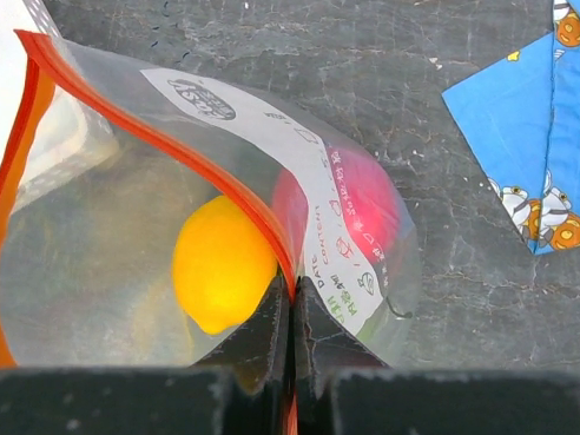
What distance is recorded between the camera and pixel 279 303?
117mm

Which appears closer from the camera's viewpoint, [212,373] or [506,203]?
[212,373]

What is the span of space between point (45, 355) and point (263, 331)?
0.343 metres

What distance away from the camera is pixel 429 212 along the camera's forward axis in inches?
14.79

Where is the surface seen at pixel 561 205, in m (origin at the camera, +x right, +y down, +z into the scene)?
(0.221, -0.010, 0.368)

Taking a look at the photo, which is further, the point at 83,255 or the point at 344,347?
the point at 83,255

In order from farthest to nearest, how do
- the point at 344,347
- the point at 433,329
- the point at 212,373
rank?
1. the point at 433,329
2. the point at 344,347
3. the point at 212,373

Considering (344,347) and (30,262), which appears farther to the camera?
(30,262)

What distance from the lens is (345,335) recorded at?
9.5cm

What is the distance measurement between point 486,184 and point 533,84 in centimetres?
9.1

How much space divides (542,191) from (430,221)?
0.309 feet

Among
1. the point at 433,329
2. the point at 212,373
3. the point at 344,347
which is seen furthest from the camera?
the point at 433,329

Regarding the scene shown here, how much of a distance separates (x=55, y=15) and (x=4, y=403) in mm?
440

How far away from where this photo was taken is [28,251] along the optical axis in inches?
14.64

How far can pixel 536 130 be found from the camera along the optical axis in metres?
0.374

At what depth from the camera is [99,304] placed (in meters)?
0.380

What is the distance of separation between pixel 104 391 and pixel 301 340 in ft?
0.210

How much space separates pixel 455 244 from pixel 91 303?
0.304m

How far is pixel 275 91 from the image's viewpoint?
1.258 ft

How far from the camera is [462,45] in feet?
1.250

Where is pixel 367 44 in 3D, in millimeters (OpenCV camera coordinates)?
(64, -143, 383)

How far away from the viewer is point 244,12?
0.387 meters

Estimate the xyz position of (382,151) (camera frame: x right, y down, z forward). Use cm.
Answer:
(7.6, -5.4, 37.9)
